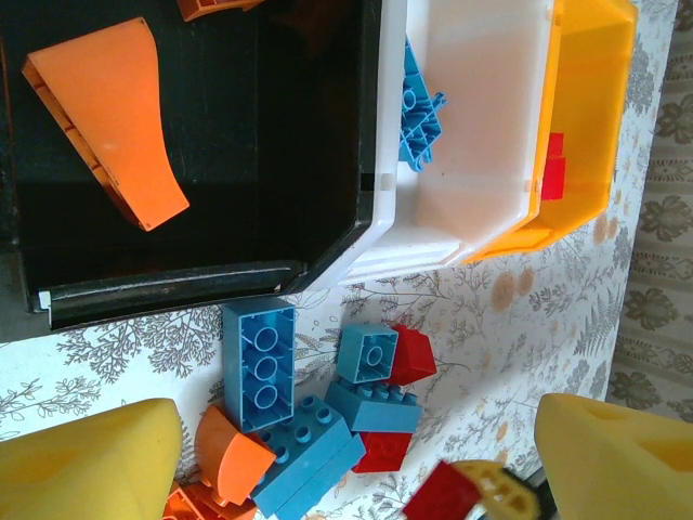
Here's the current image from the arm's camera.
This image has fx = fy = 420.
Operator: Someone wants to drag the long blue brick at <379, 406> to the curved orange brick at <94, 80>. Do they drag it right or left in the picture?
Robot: left
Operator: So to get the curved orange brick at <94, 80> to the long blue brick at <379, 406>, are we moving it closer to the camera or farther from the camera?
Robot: farther
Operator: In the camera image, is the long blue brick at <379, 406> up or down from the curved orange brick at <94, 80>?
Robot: down
